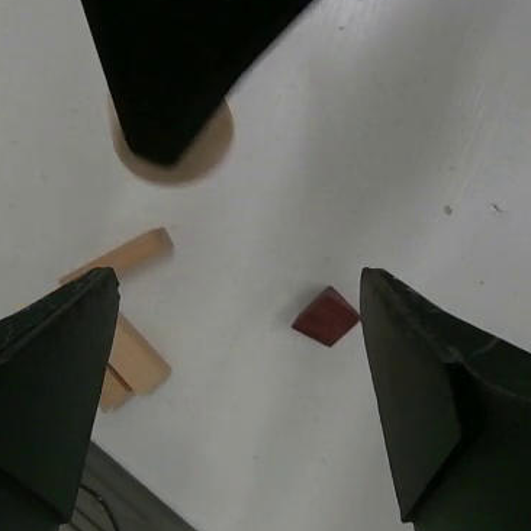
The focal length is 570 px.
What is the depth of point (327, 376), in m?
0.364
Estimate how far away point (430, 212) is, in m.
0.340
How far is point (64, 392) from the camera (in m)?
0.110
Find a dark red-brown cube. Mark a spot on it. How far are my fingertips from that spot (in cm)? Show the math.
Where the fingertips would meet: at (234, 280), depth ≈ 14.9 cm
Dark red-brown cube: at (328, 318), depth ≈ 34.4 cm
Ahead = object depth − fingertip depth = 34.4 − 14.9 = 19.5 cm
Right of the fingertips ≈ 4.9 cm
Down from the fingertips ≈ 4.4 cm
Straight-line distance = √(ahead² + right² + down²) = √(19.5² + 4.9² + 4.4²) = 20.6 cm
